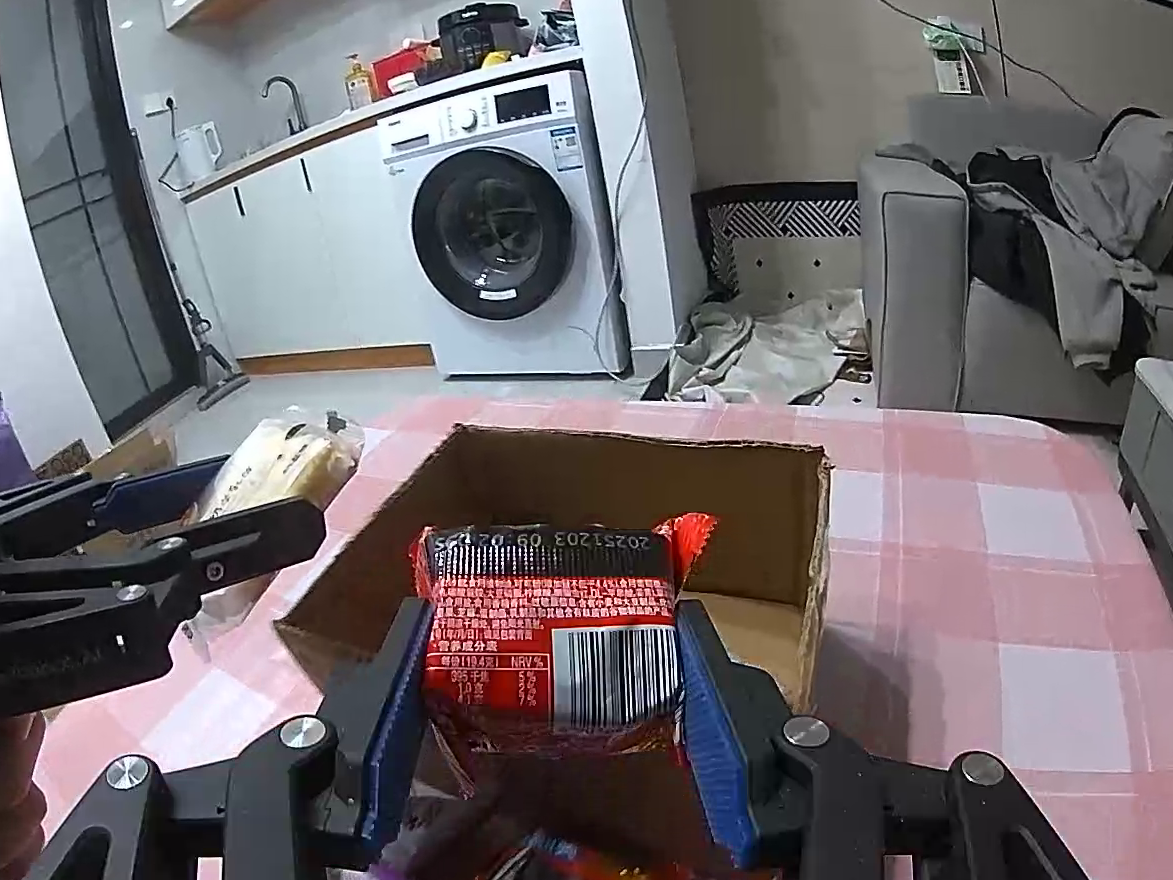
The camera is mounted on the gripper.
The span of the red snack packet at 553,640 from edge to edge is 46mm.
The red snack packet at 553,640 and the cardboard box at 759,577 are 267mm apart.
